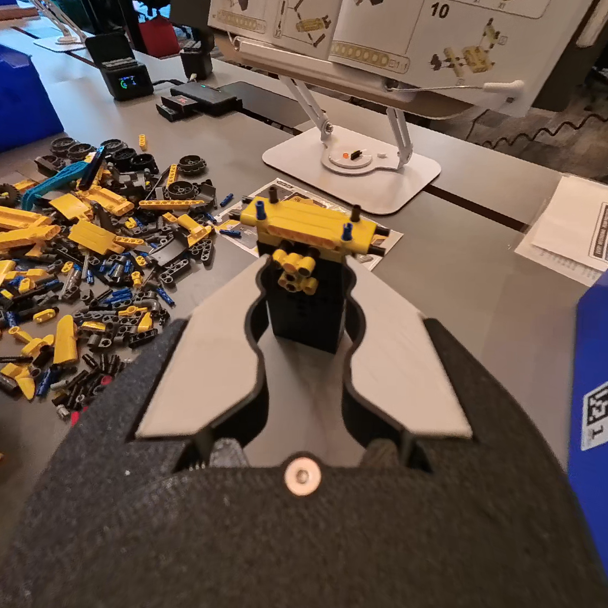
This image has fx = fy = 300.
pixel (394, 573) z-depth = 4.4 centimeters
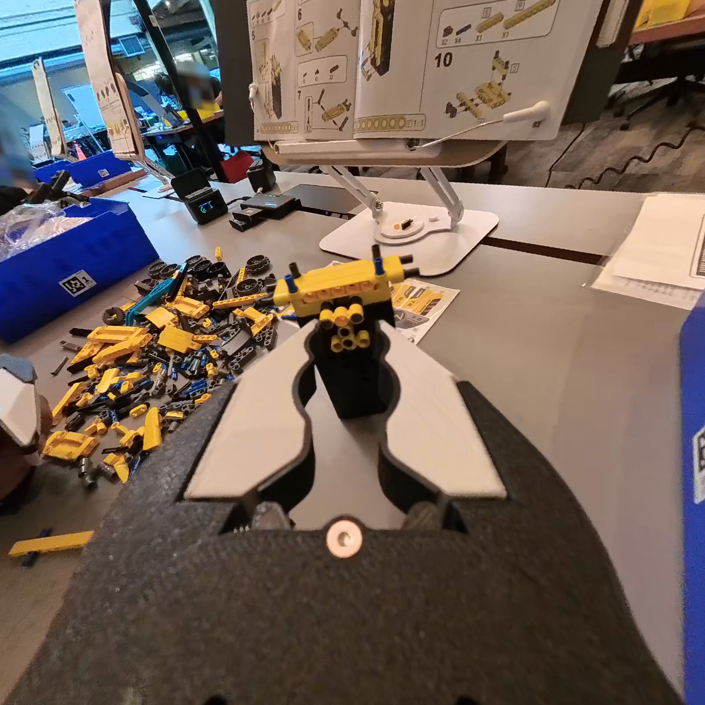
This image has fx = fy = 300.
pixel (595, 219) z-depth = 35.9 centimeters
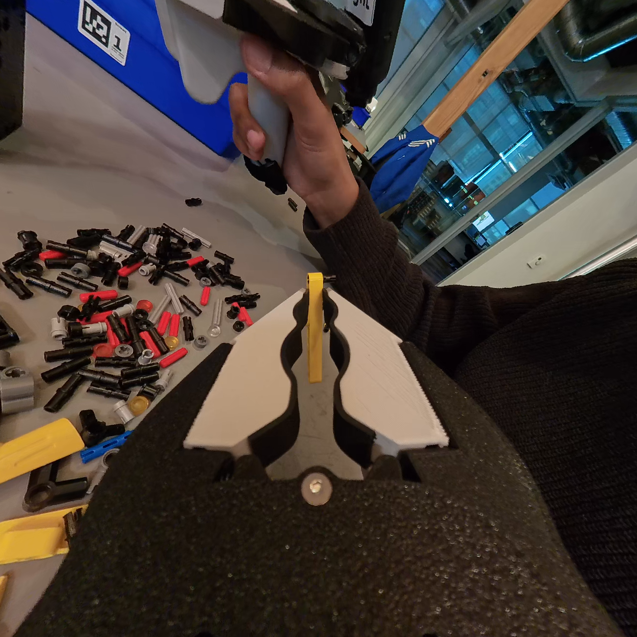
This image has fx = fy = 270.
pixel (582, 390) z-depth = 21.2 centimeters
